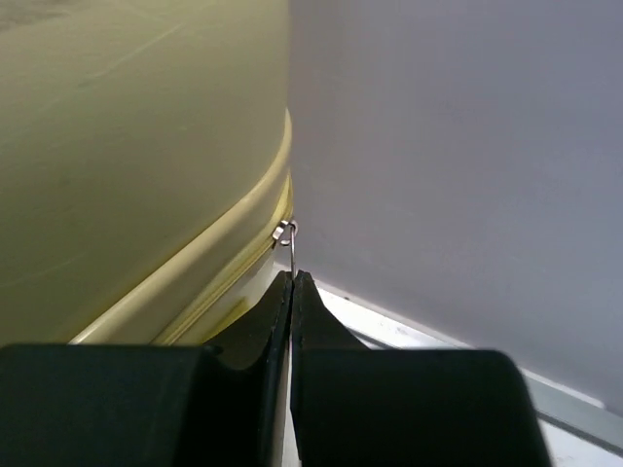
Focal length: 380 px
Q: How much distance separates the camera from point (x=458, y=154)?
a: 172 millimetres
b: 79 millimetres
A: a
Q: How far does point (x=547, y=28) lie from the point of view of this shot?
a: 130 millimetres
b: 235 millimetres
A: a
Q: How far does the camera sit from point (x=460, y=342)?
a: 257 millimetres
b: 108 millimetres
c: 167 millimetres
d: 395 millimetres
A: a
Q: How far from the camera would you say point (x=330, y=71) is?
a: 172 millimetres
b: 88 millimetres
A: a
Q: Is point (x=423, y=15) nearer the camera than point (x=503, y=345) is?
a: Yes
b: No
A: a
Q: depth of point (x=446, y=327)
a: 117 millimetres
b: 256 millimetres
c: 562 millimetres
A: b
